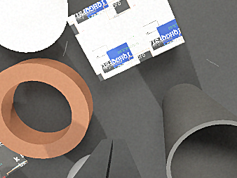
[INFO] fingers to the cup forward along the gripper's axis: 3 inches
[INFO] the roll of tape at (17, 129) offset left or right of the gripper: 5 inches to the left
[INFO] the bowl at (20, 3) side relative to gripper (left/right): left
[INFO] the bowl offset from the gripper tips along pointing direction: 5 inches
